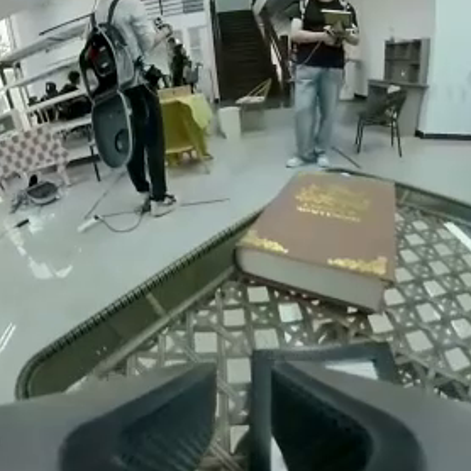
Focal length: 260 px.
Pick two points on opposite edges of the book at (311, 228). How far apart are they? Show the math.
Physical span ≈ 14.8 cm
Opposite edges: (261, 215), (395, 251)
Apparent span = √((395 − 261)² + (251 − 215)²) = 139 px
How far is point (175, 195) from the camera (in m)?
2.048
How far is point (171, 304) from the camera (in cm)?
27.4
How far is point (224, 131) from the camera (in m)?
3.360
